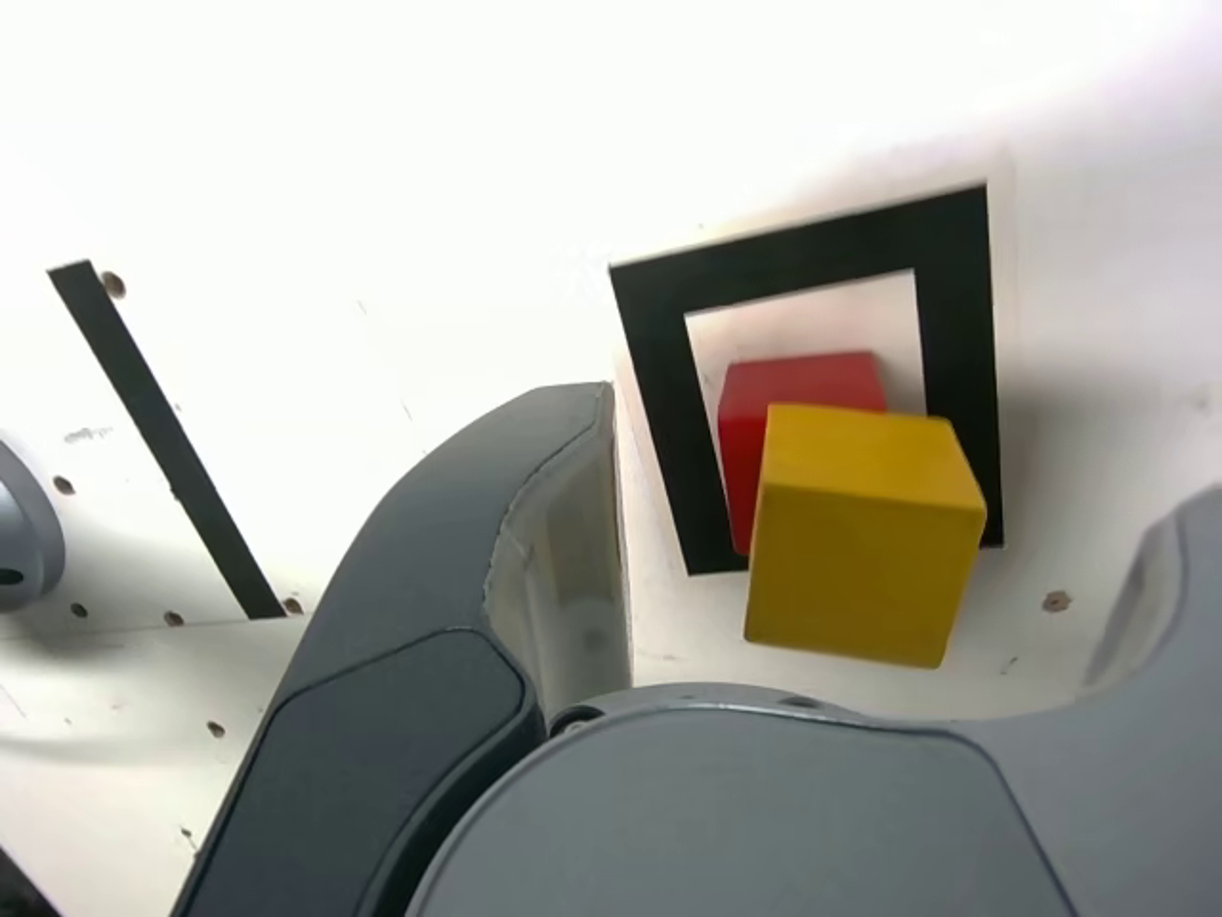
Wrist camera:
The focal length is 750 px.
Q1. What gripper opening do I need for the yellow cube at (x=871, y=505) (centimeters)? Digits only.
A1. 4.1

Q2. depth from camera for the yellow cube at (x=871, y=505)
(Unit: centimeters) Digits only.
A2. 14.1

